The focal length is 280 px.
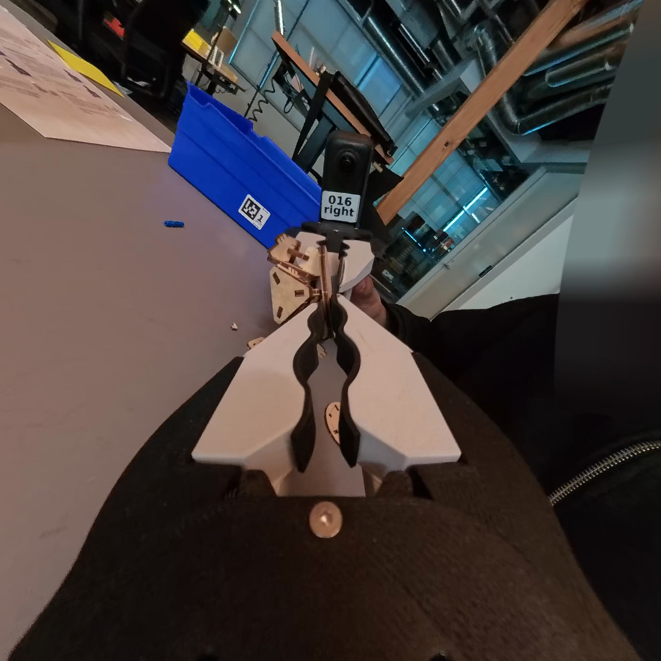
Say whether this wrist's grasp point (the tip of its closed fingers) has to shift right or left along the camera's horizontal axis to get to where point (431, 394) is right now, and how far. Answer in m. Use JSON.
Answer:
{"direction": "right", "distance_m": 0.029}

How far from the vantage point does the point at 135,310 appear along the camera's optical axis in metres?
0.19

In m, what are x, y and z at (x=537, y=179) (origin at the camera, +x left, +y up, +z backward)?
(-2.475, 1.797, -3.309)

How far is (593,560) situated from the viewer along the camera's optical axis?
171 millimetres

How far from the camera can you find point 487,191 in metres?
4.99

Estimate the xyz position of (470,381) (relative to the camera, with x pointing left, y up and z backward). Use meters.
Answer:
(-0.167, -0.061, -0.330)

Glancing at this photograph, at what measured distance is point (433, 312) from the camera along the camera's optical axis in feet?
11.42

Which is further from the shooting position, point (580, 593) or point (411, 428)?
point (411, 428)

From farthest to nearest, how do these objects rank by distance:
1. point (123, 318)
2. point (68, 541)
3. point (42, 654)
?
1. point (123, 318)
2. point (68, 541)
3. point (42, 654)

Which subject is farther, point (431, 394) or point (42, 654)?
point (431, 394)

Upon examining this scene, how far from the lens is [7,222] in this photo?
172 millimetres

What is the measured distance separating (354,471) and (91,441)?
17.6 cm

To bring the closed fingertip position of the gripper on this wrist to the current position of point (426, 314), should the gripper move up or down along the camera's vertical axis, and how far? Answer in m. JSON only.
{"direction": "up", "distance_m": 0.188}

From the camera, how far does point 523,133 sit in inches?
125.10

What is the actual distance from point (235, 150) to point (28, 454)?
38.1 cm

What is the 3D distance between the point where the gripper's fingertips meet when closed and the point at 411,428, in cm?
9.3

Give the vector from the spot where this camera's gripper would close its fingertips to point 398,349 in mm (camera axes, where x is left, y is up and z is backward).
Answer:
(-24, -21, 54)

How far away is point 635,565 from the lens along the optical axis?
6.25 inches

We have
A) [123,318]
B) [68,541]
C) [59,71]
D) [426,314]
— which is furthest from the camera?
[426,314]

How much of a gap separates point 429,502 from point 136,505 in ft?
0.19

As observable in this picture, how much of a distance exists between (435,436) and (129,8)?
9.931 ft

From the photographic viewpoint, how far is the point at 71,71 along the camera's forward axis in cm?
38.6

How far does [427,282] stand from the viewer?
13.005ft

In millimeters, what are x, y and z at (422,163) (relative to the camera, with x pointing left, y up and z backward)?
(-827, 1493, -2482)

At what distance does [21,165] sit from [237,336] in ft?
0.67

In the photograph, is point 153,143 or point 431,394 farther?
point 153,143
